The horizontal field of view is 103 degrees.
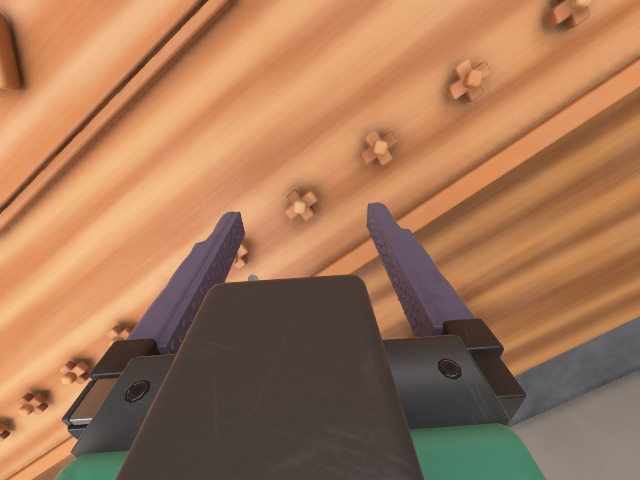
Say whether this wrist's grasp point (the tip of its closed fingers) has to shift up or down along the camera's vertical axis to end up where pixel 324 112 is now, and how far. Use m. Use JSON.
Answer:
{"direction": "up", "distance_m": 0.082}

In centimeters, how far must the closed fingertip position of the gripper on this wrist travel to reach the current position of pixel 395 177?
9.0

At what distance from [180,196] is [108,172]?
58mm

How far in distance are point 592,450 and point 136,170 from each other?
76.34 inches

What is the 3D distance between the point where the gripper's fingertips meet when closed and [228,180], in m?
0.084

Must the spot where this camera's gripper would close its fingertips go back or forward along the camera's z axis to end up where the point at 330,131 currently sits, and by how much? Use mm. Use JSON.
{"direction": "forward", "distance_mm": 29}

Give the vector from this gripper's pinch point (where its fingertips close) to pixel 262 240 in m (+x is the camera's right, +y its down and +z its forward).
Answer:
(-0.041, 0.014, 0.058)

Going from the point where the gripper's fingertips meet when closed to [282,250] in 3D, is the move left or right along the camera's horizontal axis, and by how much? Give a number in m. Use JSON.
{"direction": "left", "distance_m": 0.024}

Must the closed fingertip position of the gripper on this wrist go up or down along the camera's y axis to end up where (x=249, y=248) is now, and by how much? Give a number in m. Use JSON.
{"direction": "down", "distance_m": 0.021}

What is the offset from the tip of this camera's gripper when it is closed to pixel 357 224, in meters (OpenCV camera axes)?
(0.042, 0.000, 0.054)

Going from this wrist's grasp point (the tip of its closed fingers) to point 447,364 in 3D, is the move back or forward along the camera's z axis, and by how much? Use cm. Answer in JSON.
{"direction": "back", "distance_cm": 11.2}

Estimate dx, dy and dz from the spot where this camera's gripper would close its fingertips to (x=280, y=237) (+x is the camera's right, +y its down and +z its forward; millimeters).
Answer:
(-25, 12, 58)

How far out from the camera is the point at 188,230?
22.3 centimetres

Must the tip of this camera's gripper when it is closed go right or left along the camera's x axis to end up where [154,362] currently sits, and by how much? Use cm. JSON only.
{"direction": "left", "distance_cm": 2.9}

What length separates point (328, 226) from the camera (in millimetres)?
222

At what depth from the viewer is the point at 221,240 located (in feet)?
0.430

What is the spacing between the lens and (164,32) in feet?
0.563

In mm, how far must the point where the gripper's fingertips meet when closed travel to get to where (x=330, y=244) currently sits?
65

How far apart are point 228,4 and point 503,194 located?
0.271m

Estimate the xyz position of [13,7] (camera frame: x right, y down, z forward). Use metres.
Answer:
(-0.200, -0.151, 0.167)
